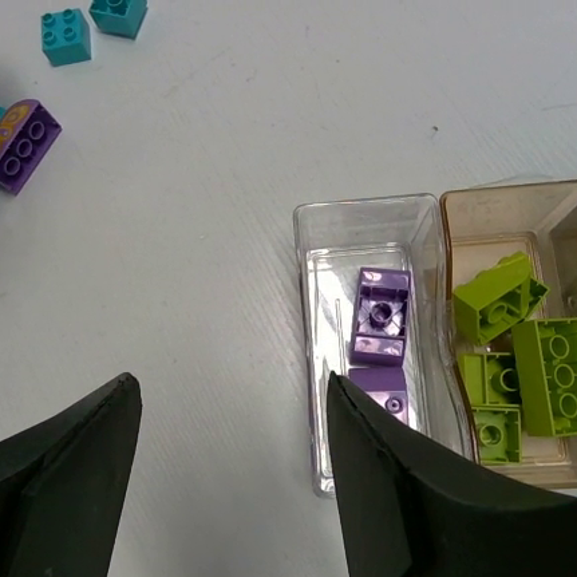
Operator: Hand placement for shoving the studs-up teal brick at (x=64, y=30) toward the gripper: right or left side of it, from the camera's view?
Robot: Left.
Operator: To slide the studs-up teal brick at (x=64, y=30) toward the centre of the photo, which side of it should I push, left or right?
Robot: Left.
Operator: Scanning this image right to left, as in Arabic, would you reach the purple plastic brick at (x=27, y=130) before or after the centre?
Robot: After.
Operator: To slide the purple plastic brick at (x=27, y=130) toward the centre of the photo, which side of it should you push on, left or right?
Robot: Left.
